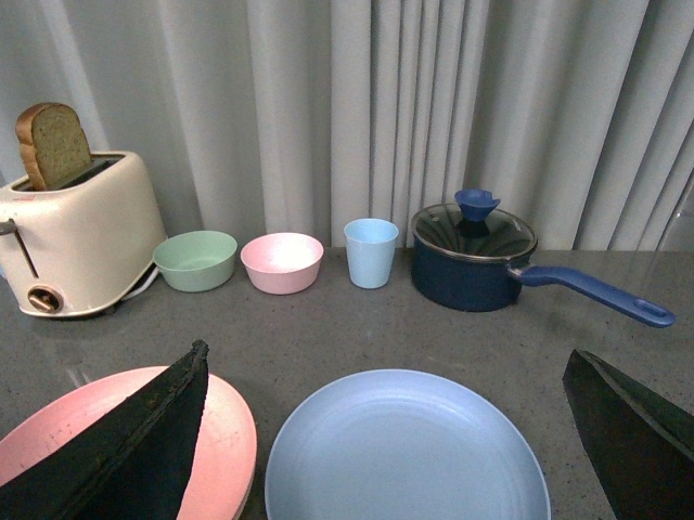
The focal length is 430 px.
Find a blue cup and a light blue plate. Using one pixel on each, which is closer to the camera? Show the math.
Blue cup: pixel (370, 237), depth ≈ 64.0 cm
Light blue plate: pixel (398, 444), depth ≈ 39.0 cm
Depths: 39.0 < 64.0
Answer: light blue plate
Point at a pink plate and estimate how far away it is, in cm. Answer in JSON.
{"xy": [218, 488], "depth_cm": 34.8}
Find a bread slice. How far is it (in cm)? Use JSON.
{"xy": [54, 146], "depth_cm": 54.0}
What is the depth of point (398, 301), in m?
0.595
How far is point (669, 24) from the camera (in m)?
0.554
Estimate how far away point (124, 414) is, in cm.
7.4
